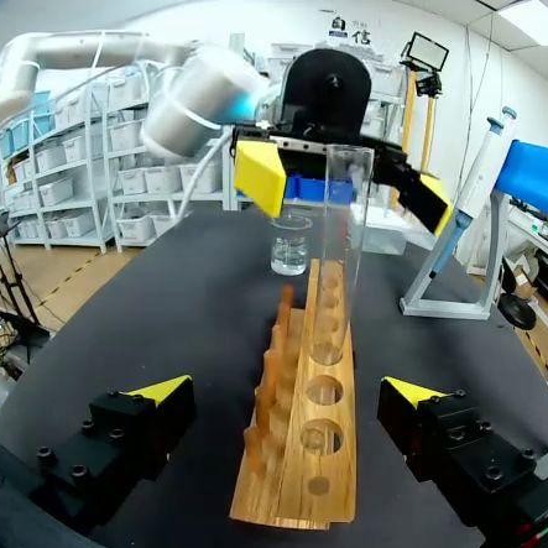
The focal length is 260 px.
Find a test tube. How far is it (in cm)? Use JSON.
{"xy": [350, 163], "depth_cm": 10.0}
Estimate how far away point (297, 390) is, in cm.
14.0
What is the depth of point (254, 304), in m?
0.35
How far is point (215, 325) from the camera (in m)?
0.31
